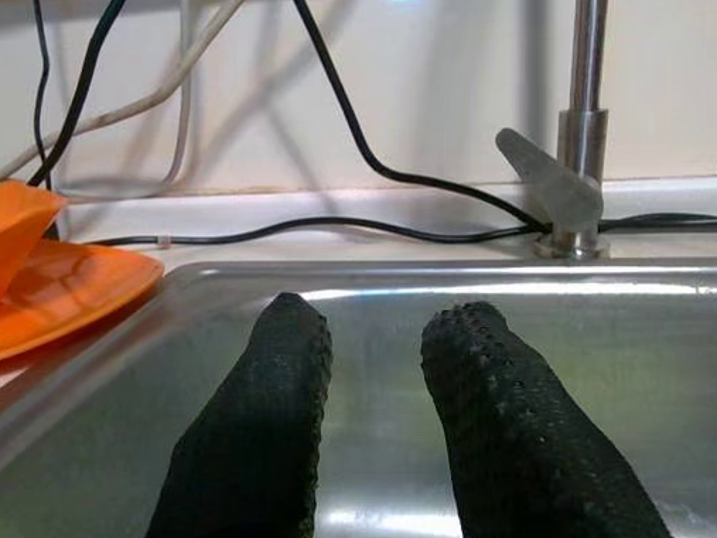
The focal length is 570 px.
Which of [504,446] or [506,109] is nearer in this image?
[504,446]

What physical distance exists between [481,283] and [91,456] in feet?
0.749

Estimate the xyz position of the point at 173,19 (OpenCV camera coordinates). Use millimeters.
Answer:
(-136, -184, 413)

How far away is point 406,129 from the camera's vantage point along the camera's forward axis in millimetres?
417

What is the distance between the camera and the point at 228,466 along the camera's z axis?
6.1 cm

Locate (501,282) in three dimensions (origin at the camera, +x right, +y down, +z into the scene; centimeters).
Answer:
(8.6, 0.8, 34.1)

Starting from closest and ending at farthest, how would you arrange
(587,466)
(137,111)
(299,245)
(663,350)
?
(587,466) → (663,350) → (137,111) → (299,245)

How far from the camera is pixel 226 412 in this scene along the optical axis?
0.224 ft

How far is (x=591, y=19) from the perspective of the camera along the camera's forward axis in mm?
312

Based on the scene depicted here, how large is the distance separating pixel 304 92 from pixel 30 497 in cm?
31.8

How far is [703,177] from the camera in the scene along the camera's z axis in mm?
393

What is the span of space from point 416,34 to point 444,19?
0.070 ft

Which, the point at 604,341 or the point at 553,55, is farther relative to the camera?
the point at 553,55

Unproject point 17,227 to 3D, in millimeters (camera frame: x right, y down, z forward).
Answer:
(-172, -21, 280)

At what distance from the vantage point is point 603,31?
1.035ft

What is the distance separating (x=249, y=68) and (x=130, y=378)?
254mm

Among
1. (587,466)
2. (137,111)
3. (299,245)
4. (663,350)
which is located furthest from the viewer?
(299,245)

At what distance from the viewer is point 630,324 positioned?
329 millimetres

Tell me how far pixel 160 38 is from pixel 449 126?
0.224 metres

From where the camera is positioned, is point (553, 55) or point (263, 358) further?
point (553, 55)

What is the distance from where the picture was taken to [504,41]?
1.273 feet

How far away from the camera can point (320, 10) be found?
39.8 cm
